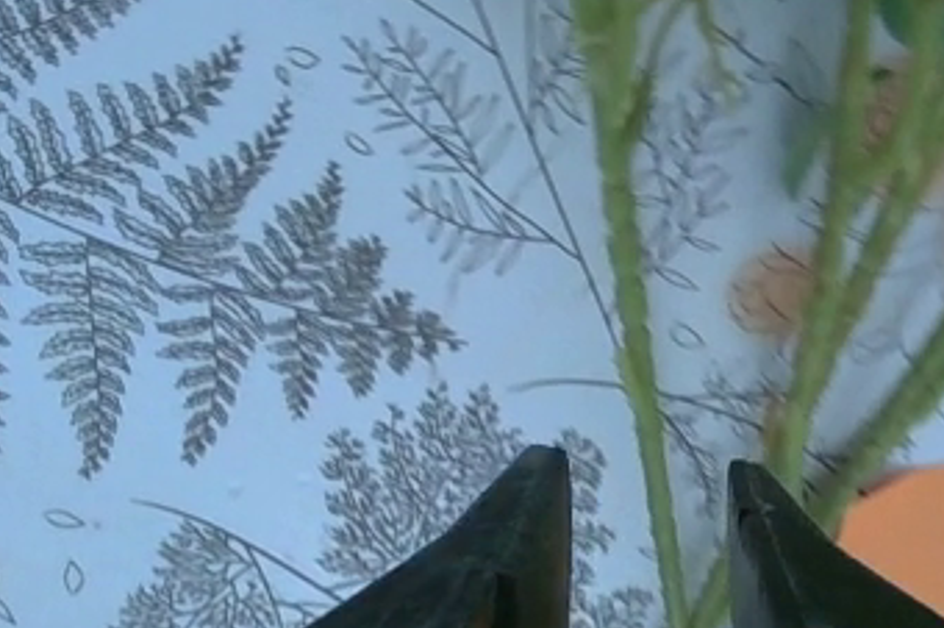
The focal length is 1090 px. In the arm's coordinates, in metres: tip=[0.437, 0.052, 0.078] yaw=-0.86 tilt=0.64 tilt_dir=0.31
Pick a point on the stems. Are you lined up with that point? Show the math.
Stems: at (881, 234)
Where the gripper would land if it went straight down: (552, 343)
Error right in the picture ~ 0.066 m
Error up in the picture ~ 0.018 m
Picture right, in the arm's axes = (cos(yaw), sin(yaw)) = (cos(-0.86), sin(-0.86)) = (0.652, -0.758)
Picture up, in the arm's axes = (-sin(yaw), cos(yaw)) = (0.758, 0.652)
Move = error right * picture right + error up * picture up = 0.066 * (0.652, -0.758) + 0.018 * (0.758, 0.652) = (0.057, -0.038) m
Goal = tip + move = (0.437, 0.052) + (0.057, -0.038) = (0.494, 0.014) m
Distance to move = sqrt(0.057**2 + (-0.038)**2) = 0.069 m
Lined up (within 0.02 m)? 0.069 >= 0.02, so no
